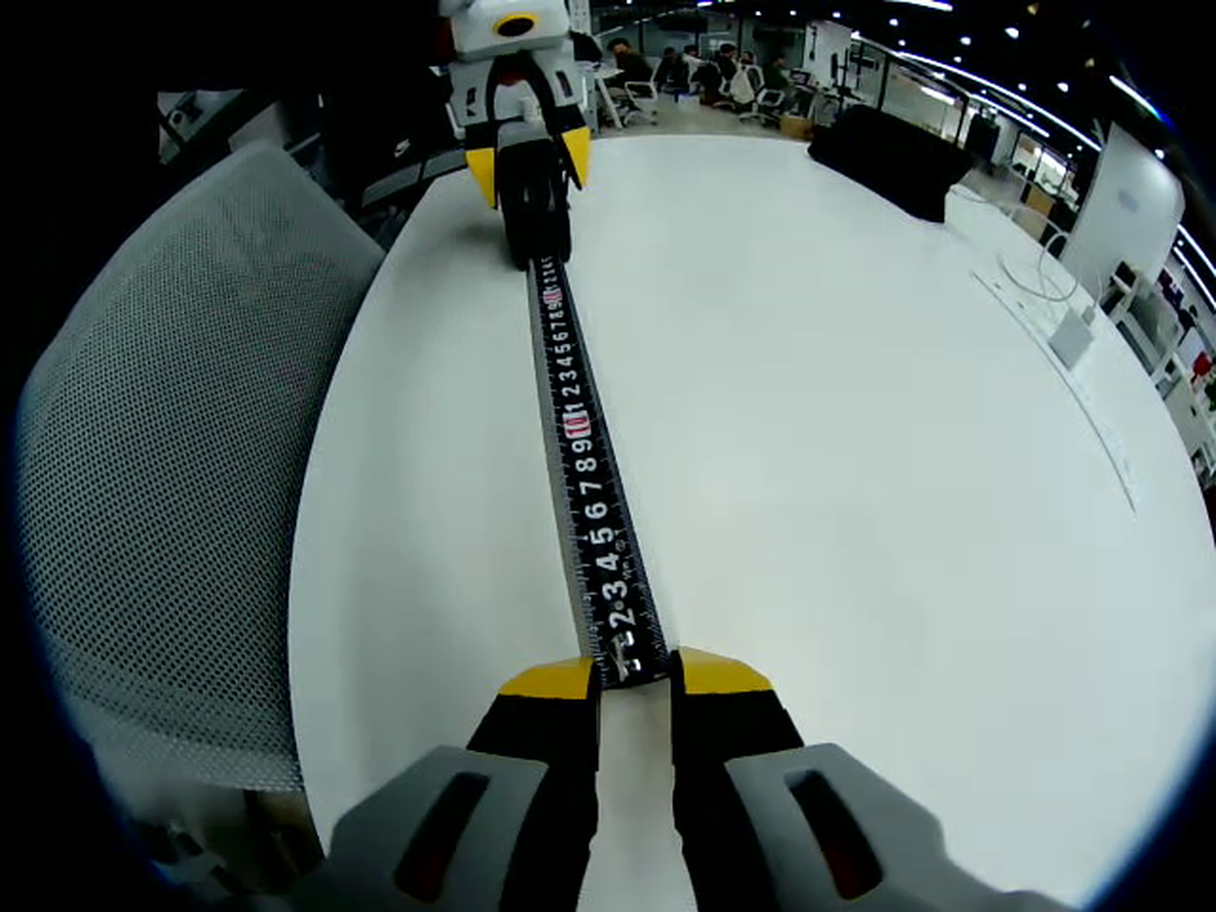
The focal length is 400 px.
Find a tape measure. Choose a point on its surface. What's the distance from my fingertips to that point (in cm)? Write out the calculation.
Where the fingertips would meet: at (637, 650), depth ~ 12.5 cm
Tape measure: at (605, 570), depth ~ 13.5 cm
Ahead = object depth - fingertip depth = 13.5 - 12.5 = 1.0 cm
Right of the fingertips ~ -1.1 cm
Down from the fingertips ~ -2.6 cm
Straight-line distance = sqrt(ahead**2 + right**2 + down**2) = sqrt(1.0**2 + (-1.1)**2 + (-2.6)**2) = 3.0 cm
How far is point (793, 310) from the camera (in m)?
0.22
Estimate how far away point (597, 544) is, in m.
0.14
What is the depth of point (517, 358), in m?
0.20
